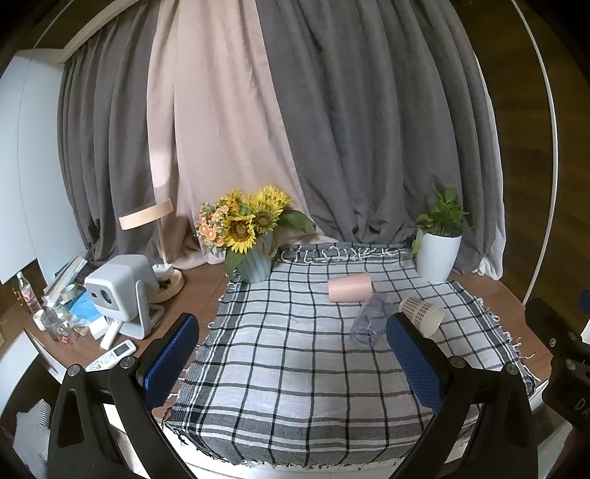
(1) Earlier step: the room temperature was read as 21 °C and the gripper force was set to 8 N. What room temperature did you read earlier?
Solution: The room temperature I read was 21 °C.
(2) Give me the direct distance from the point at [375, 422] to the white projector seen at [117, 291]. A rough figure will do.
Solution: 56 cm
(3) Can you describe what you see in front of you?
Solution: A table with a checkered cloth holds three tipped-over cups, with sunflowers, a potted plant, a lamp and a white projector around it and grey and pink curtains behind.
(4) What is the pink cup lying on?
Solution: The black-and-white checkered cloth
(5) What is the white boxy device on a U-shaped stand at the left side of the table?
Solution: It looks like a small projector.
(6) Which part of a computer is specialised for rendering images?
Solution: The graphics processor (GPU)
